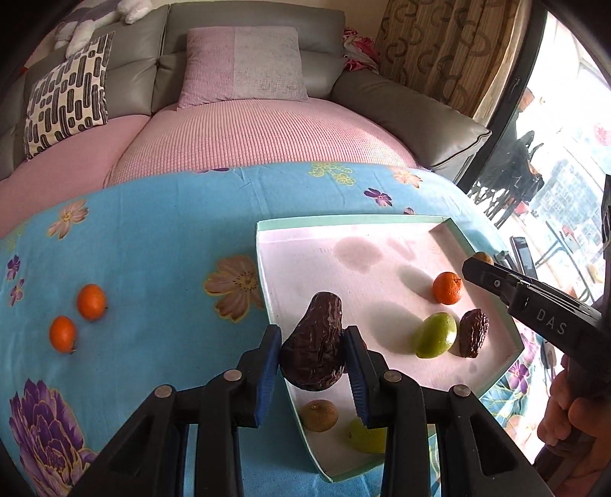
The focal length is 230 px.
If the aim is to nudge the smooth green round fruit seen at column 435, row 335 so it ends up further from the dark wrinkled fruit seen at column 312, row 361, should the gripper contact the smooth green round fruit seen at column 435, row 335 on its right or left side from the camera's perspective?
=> left
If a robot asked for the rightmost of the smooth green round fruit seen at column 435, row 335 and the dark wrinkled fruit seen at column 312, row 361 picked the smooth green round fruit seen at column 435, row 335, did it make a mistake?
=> no
